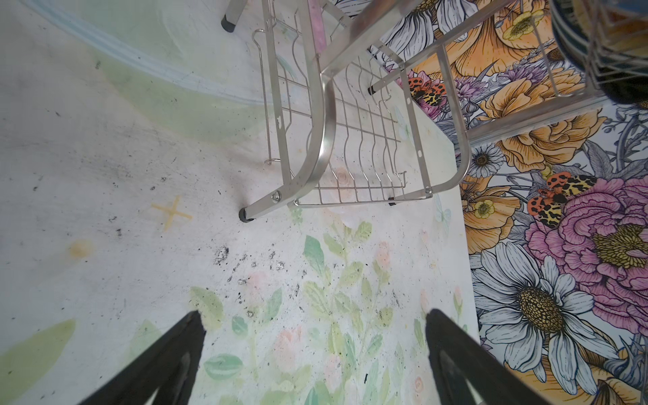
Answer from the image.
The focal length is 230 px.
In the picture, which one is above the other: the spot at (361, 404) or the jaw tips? the jaw tips
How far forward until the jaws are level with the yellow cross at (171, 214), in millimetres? 120 millimetres
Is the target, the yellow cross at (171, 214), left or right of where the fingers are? left
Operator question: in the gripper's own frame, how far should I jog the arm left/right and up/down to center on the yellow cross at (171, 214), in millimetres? 130 millimetres to the left, 21 millimetres down
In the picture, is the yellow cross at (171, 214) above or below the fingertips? above
